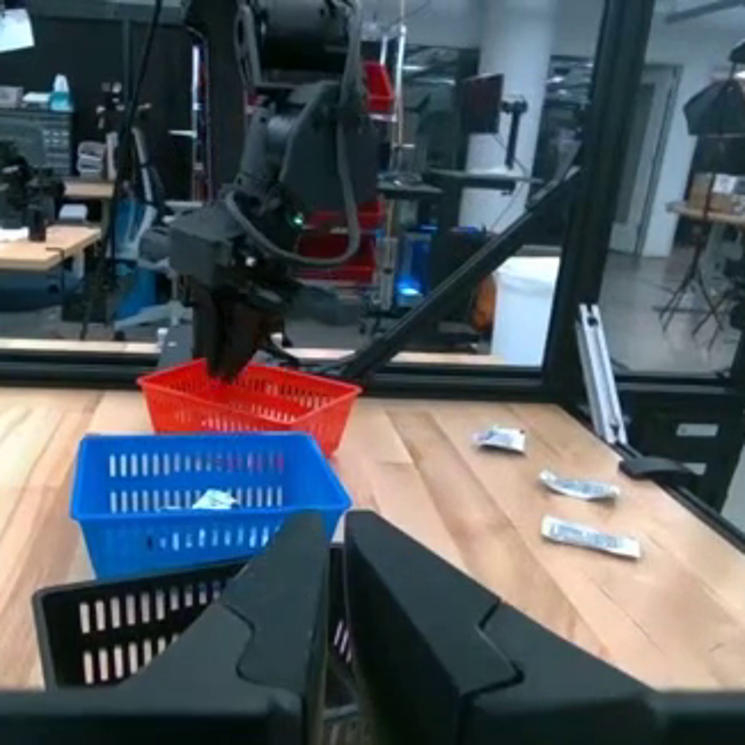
TCP to the blue bin seen at column 145, row 473 along tool axis = 35 centimeters
the blue bin seen at column 145, row 473 left-right relation to gripper = Left
